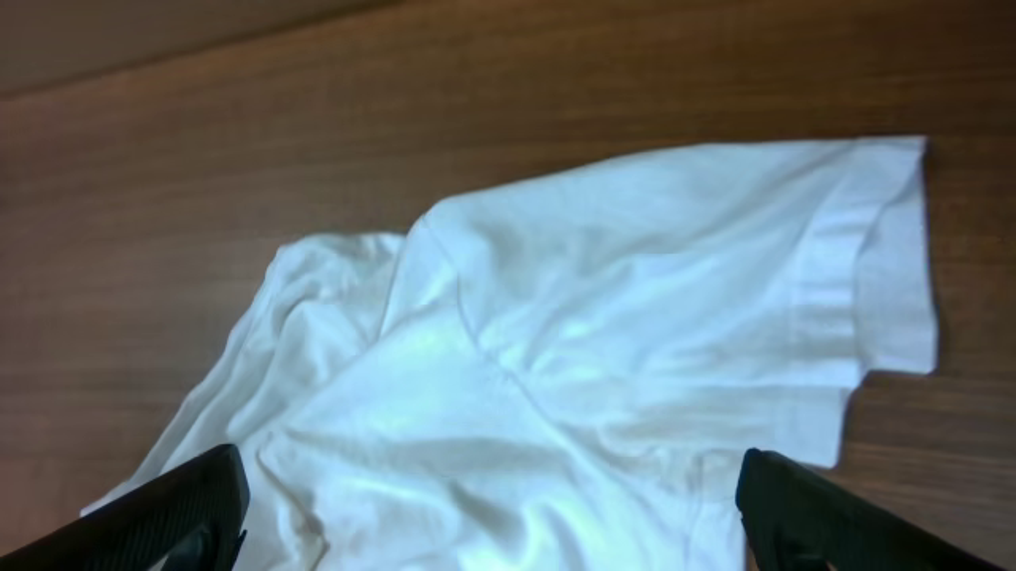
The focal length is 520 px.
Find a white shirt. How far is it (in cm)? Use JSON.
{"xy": [499, 383], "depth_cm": 24.4}
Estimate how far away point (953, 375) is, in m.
0.19
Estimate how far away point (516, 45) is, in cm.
27.3
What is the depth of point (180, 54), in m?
0.36
